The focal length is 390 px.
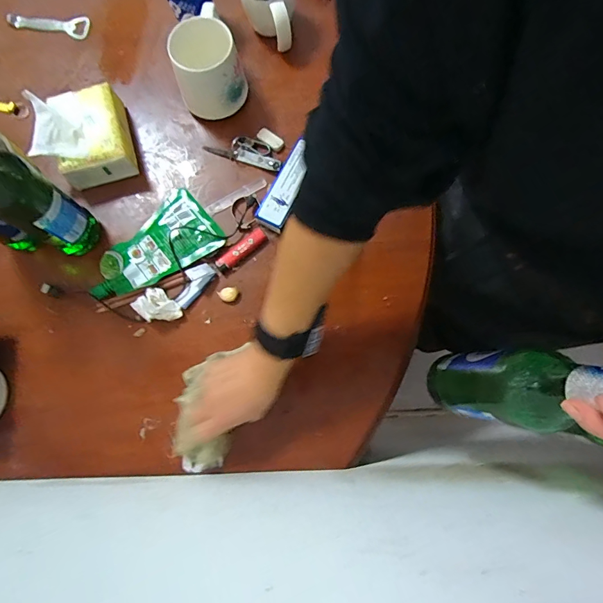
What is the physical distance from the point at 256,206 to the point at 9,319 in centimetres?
37.5

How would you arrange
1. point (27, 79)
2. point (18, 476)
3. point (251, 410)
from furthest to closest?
point (27, 79), point (18, 476), point (251, 410)

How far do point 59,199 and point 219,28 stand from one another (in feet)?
1.04

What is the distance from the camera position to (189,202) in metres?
0.56

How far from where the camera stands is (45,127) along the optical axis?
52.1cm

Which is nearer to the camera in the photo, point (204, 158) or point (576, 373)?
point (576, 373)

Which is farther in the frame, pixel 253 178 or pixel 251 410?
pixel 253 178

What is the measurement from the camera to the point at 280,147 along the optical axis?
1.896 ft

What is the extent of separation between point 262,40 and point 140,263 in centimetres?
40.8

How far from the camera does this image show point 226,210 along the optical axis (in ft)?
1.85

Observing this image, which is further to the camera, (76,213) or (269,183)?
(269,183)

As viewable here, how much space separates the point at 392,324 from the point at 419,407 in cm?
76.4

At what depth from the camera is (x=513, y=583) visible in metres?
0.21

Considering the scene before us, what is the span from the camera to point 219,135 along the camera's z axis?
591mm

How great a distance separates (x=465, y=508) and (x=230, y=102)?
0.58 m

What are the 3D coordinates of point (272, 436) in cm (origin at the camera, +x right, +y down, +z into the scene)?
(-3.7, 17.4, 49.9)

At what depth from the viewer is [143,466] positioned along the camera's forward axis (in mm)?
494

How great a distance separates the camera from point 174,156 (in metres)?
0.59

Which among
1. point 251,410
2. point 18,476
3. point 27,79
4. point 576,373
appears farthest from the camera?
point 27,79

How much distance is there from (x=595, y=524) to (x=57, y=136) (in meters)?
0.71

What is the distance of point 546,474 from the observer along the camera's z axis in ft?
1.42

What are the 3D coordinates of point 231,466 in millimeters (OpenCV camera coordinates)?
(-88, 209, 491)

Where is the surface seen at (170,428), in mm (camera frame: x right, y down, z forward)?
(-170, 164, 503)
